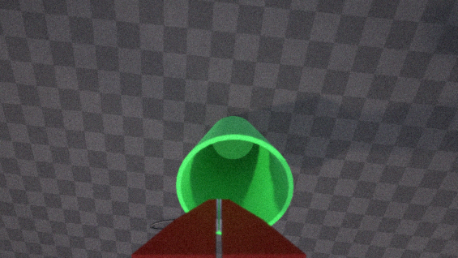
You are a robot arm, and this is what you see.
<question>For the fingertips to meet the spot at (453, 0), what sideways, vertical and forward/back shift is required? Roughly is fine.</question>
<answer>0.21 meters to the right, 0.14 meters up, 0.11 meters forward</answer>
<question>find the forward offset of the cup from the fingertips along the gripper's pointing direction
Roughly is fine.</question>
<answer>0.09 meters</answer>
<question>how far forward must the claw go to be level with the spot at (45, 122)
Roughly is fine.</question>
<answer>0.14 meters</answer>
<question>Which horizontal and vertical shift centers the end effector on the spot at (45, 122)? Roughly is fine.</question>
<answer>0.21 meters to the left, 0.02 meters up</answer>
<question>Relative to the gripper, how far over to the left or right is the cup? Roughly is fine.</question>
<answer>0.02 meters to the right</answer>
